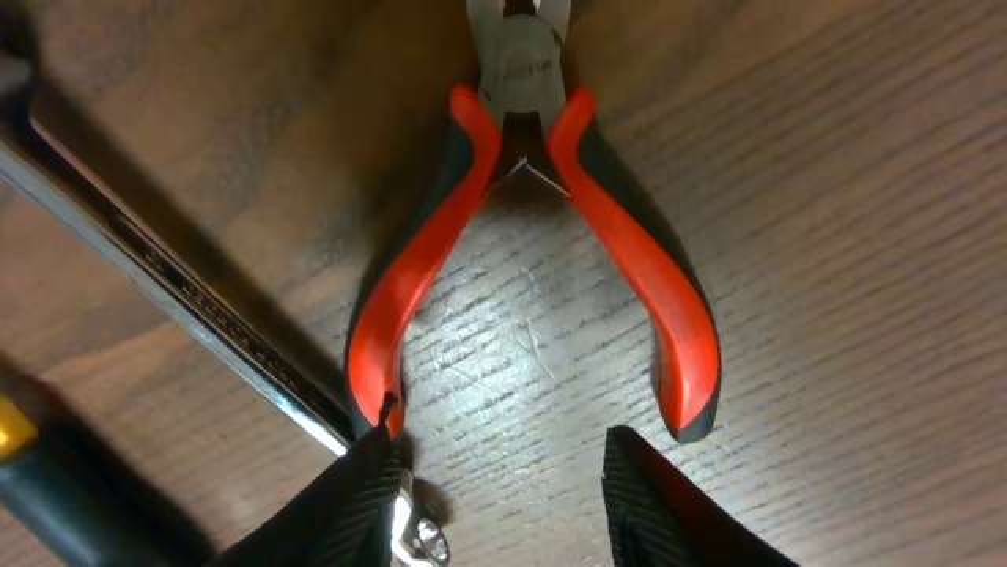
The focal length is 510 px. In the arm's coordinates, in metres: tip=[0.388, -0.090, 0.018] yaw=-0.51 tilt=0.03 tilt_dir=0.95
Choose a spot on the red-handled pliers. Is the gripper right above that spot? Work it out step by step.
Red-handled pliers: at (520, 38)
Going straight down, the gripper lands at: (498, 379)
Gap right in the image: about 0.002 m
Gap up in the image: about 0.074 m
Image right, in the arm's axes = (cos(yaw), sin(yaw)) = (cos(-0.51), sin(-0.51)) = (0.873, -0.488)
Image up, in the arm's axes = (-sin(yaw), cos(yaw)) = (0.488, 0.873)
Move = gap right * image right + gap up * image up = 0.002 * (0.873, -0.488) + 0.074 * (0.488, 0.873) = (0.038, 0.064) m
Target = tip + move = (0.388, -0.090) + (0.038, 0.064) = (0.426, -0.026) m
Length of the move = sqrt(0.038^2 + 0.064^2) = 0.074 m
Lined up (within 0.02 m)? 0.074 >= 0.02, so no
